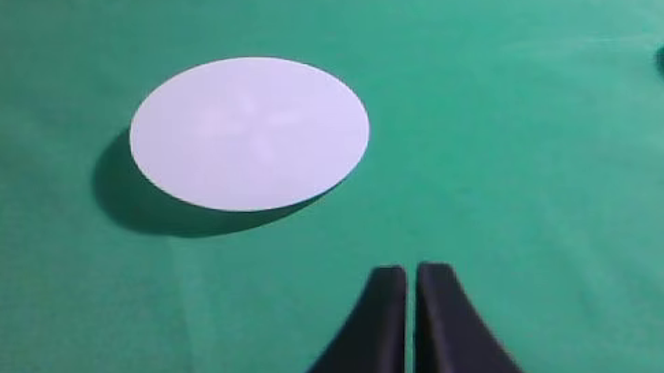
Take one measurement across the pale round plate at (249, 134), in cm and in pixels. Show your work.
True size ≈ 11.8 cm
Edges: (130, 134), (369, 134)
Apparent size = 369 - 130 = 239 px
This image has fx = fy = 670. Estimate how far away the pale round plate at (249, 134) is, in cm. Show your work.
Depth = focal length · true size / apparent size = 670 · 11.8 / 239 = 33.1 cm
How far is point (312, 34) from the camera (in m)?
0.427
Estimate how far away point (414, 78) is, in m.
0.384
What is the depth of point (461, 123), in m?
0.351
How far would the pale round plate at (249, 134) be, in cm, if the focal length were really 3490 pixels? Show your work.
Depth = focal length · true size / apparent size = 3490 · 11.8 / 239 = 172.3 cm
